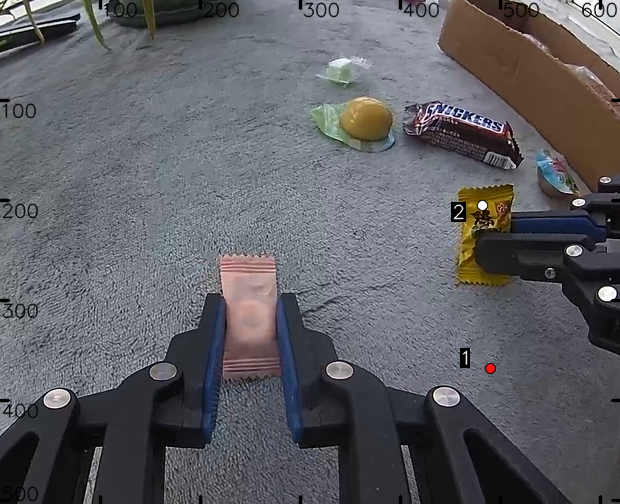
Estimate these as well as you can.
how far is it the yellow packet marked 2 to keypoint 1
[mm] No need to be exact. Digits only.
69
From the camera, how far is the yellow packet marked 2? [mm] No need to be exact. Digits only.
140
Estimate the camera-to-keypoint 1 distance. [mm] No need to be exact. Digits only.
128
